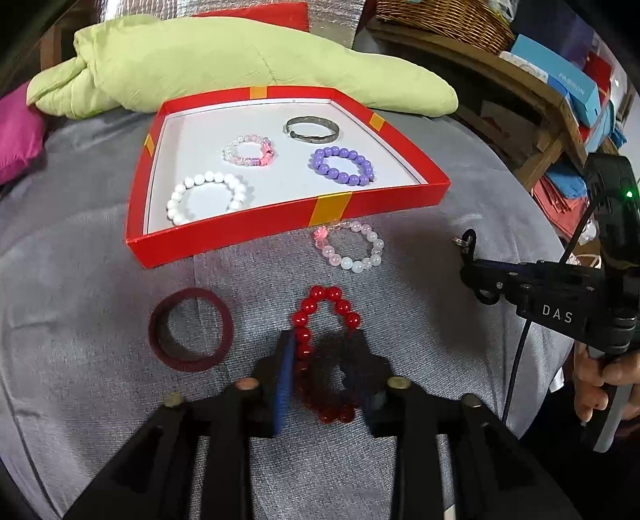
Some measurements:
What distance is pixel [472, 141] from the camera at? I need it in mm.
407 millimetres
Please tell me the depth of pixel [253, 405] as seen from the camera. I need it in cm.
7.2 centimetres
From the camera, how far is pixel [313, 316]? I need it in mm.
139 millimetres
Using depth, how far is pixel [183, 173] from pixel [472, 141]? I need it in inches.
21.7 inches
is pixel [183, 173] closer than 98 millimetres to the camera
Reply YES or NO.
NO
